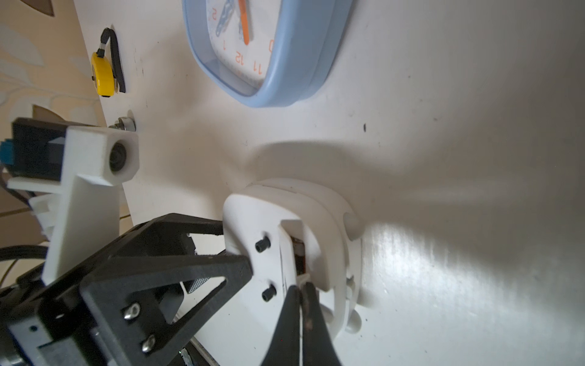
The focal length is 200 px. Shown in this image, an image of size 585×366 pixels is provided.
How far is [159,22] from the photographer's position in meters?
0.21

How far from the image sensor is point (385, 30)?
0.292 feet

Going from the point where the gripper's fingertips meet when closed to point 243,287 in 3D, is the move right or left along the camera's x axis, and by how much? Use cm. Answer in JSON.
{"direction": "left", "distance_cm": 3.9}

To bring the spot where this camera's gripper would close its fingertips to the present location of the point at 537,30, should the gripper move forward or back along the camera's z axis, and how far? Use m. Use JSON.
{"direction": "back", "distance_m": 0.030}

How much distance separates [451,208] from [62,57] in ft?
2.58

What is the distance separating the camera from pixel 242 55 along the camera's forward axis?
0.11 metres

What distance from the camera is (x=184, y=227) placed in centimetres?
16.5

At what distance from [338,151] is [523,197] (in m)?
0.07

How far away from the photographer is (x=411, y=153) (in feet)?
0.31

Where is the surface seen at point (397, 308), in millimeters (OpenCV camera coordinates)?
(56, 68, 115)

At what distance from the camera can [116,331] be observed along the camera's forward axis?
10.4 centimetres

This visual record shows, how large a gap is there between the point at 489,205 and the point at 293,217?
0.08 m

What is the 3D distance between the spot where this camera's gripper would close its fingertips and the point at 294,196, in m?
0.04

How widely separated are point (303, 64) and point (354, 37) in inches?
1.20

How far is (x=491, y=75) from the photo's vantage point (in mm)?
73

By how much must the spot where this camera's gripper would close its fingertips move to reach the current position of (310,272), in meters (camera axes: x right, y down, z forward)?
(0.006, -0.007, 0.007)

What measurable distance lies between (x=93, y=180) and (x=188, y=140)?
0.11 metres

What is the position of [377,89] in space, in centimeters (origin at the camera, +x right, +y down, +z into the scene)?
(3.8, -3.9, 9.6)

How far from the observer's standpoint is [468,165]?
0.08 metres

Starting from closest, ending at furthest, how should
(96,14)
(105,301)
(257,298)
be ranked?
(105,301)
(257,298)
(96,14)

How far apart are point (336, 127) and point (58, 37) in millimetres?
738

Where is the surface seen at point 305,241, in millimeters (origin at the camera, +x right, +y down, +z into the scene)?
(4, 28, 101)

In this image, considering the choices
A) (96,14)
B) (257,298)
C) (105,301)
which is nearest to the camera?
(105,301)

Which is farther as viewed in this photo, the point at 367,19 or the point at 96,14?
the point at 96,14

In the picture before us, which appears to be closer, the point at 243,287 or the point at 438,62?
the point at 438,62

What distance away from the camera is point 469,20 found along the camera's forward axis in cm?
7.4
